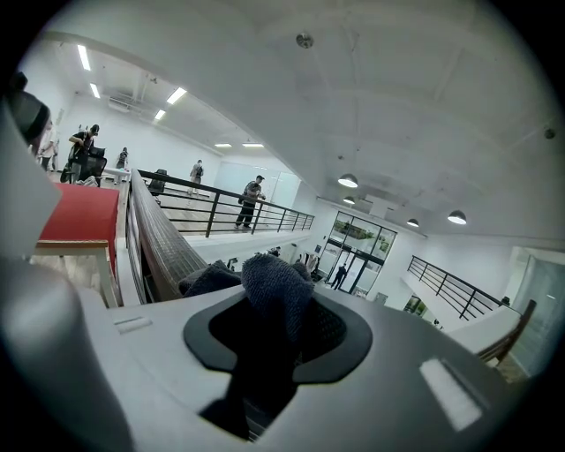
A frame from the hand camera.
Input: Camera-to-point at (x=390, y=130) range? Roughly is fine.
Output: Approx. 2.0 m.
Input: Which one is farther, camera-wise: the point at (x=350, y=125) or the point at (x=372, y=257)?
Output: The point at (x=372, y=257).
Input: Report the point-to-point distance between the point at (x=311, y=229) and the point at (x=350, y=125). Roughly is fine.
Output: Approx. 5.4 m.
